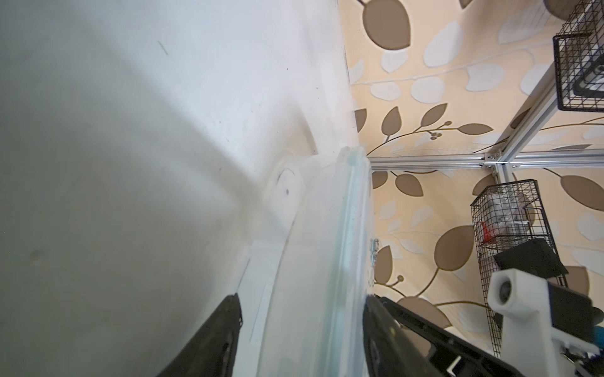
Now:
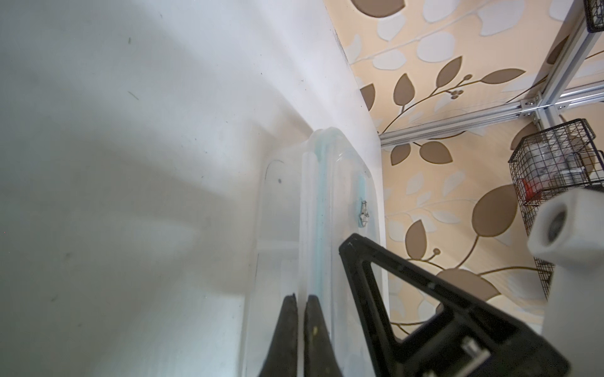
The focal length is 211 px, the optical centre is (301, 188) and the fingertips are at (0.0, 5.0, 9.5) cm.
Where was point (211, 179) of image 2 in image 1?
[228, 173]
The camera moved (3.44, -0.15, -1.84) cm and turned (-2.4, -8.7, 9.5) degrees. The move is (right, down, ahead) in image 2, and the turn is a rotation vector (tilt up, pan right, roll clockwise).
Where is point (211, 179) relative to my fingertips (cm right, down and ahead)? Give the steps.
Match in image 1: (228, 173)
Lens distortion: small
Without the rotation = (228, 173) rotated by (2.4, 8.7, -9.5) degrees = (260, 174)
Disparity in x = 260 - 211 = 49 px
Pixels from centre = 260 - 301 = -41 px
Depth = (focal length * move right - pixels from centre * move ahead) / disparity = (211 * 3.44 - (-41) * (-1.84)) / 49 = (725.84 - 75.44) / 49 = 650.4 / 49 = 13.3 cm
Right of the camera = (x - centre x) * depth / focal length = (211 - 301) * 13.3 / 211 = -5.7 cm
Down from the camera = (y - centre y) * depth / focal length = (179 - 188) * 13.3 / 211 = -0.6 cm
Offset = (right, down, depth) - fingertips = (-5.7, -0.6, 13.3) - (0.0, 5.0, 9.5) = (-5.7, -5.6, 3.8) cm
Between the fingers? no
